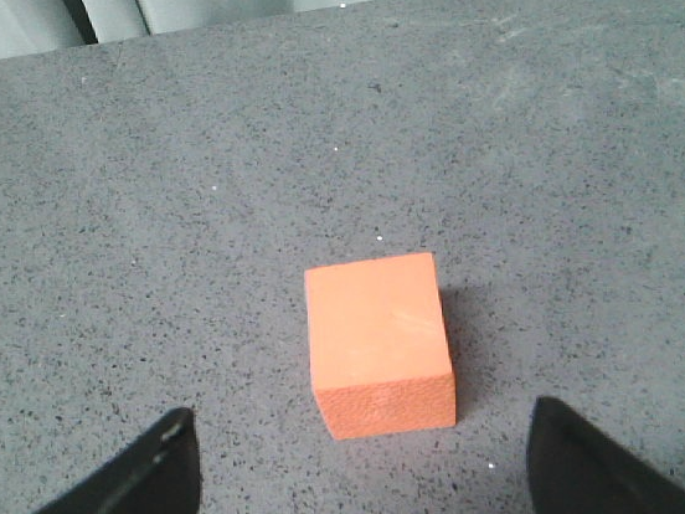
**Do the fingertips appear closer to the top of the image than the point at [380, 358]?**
no

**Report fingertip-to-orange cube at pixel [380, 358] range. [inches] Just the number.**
5.1

